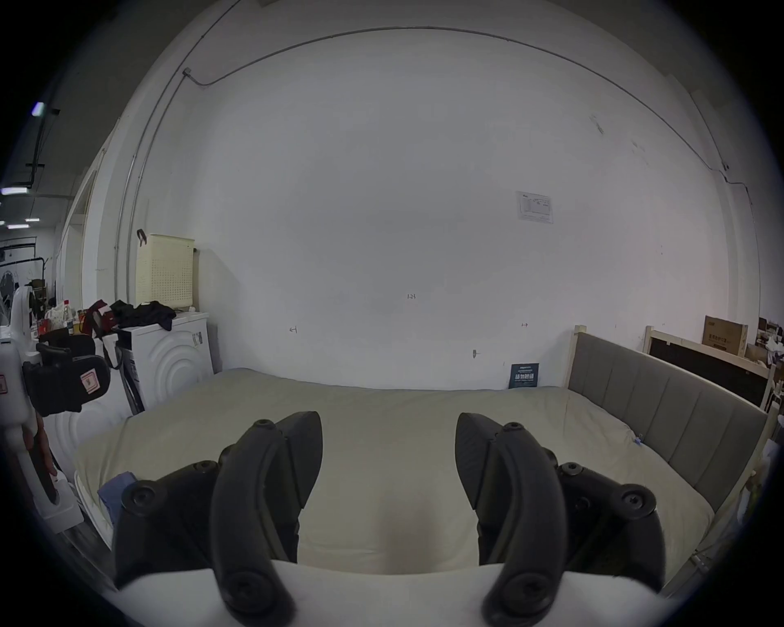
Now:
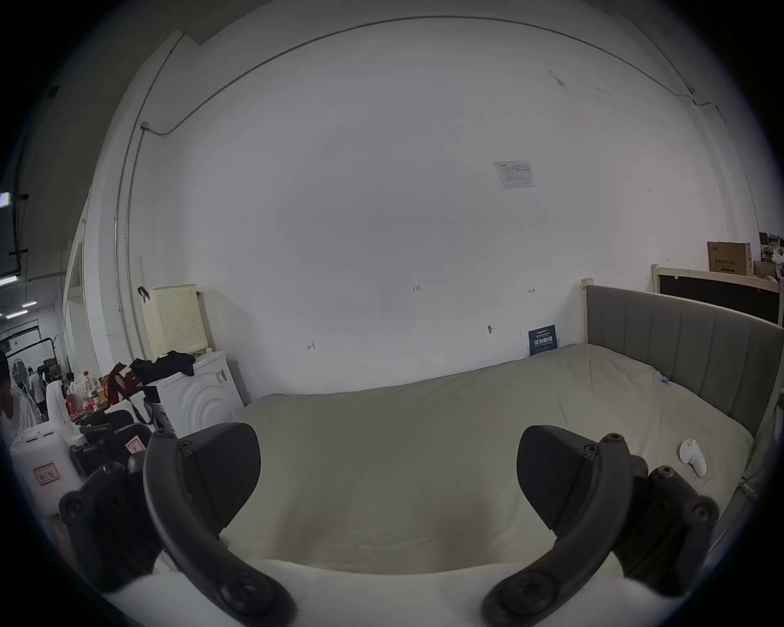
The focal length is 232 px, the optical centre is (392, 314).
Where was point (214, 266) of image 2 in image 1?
[217, 227]
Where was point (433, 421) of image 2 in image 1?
[398, 432]
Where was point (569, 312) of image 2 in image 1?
[556, 354]
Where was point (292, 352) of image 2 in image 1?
[273, 331]
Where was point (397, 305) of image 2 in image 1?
[389, 308]
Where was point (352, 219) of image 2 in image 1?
[364, 213]
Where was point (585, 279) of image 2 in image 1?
[578, 325]
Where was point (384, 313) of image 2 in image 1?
[374, 314]
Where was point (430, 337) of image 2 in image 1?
[414, 348]
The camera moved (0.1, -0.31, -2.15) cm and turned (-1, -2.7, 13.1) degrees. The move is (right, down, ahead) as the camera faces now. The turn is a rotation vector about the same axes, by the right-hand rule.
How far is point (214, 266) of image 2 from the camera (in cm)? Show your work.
Same point in image 1: (217, 227)
Lens distortion: too large to triangulate
Depth: about 124.9 cm
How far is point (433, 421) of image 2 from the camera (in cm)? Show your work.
Same point in image 1: (398, 432)
Lens distortion: too large to triangulate
Depth: about 77.7 cm
